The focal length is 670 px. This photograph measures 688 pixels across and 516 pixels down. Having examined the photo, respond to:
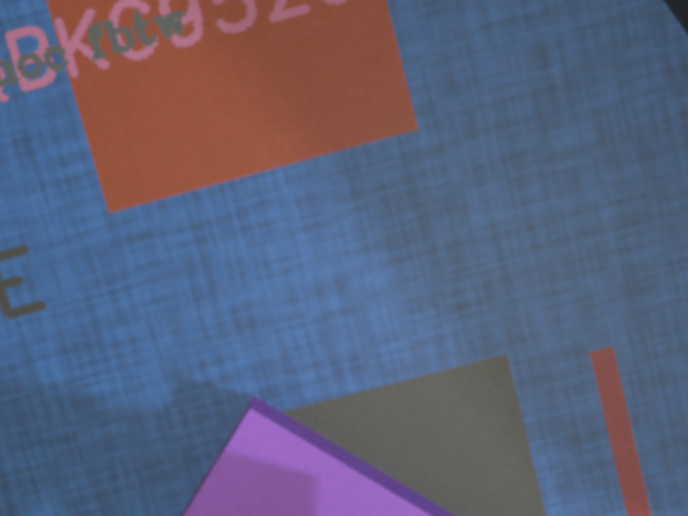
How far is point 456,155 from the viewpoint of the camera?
4.39 inches

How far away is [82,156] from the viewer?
0.108 meters

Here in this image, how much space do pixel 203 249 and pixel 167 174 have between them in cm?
1.4

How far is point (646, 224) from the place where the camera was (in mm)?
114

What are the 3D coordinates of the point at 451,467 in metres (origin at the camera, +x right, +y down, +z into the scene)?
(0.018, 0.036, 0.116)

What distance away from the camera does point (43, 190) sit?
108 millimetres

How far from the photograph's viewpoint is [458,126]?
0.364 feet

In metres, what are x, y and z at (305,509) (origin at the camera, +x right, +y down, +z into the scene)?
(-0.006, 0.041, 0.108)

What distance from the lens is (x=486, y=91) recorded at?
4.36 inches

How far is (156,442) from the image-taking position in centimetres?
11.3

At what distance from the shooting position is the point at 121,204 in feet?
0.358

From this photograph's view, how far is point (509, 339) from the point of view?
0.376 feet

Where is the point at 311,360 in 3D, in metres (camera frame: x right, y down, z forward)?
(-0.006, 0.017, 0.113)
